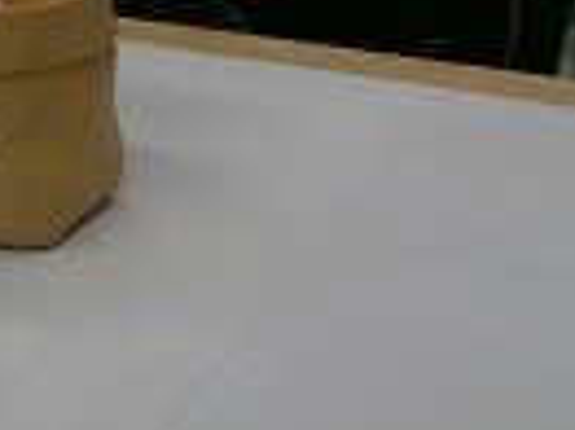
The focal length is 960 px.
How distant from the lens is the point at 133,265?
11.37 inches

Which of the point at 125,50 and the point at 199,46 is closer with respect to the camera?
the point at 125,50

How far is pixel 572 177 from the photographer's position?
13.99 inches

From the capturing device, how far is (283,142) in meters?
0.379

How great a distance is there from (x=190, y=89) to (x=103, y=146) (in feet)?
0.431

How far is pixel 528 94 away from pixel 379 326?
23.4 cm

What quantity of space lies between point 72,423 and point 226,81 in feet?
0.822

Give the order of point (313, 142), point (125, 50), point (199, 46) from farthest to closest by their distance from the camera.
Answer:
point (199, 46), point (125, 50), point (313, 142)

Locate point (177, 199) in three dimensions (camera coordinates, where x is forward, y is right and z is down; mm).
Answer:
(331, -39, -5)

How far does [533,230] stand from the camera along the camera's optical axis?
317 mm

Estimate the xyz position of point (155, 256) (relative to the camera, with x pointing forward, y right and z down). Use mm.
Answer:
(295, -41, 13)

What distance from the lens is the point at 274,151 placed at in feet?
1.213

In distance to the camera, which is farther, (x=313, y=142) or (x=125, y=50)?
(x=125, y=50)

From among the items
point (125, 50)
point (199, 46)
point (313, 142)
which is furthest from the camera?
point (199, 46)

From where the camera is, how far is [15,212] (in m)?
0.288

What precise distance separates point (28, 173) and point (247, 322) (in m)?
0.082

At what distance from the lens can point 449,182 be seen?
0.348 m

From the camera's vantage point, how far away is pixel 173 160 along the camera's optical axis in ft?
1.186

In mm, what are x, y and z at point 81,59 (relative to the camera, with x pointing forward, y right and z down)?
(285, -62, -46)

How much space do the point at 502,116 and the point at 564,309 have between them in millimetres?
150

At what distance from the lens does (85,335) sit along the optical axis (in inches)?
10.00

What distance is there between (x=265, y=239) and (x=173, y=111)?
0.389 feet
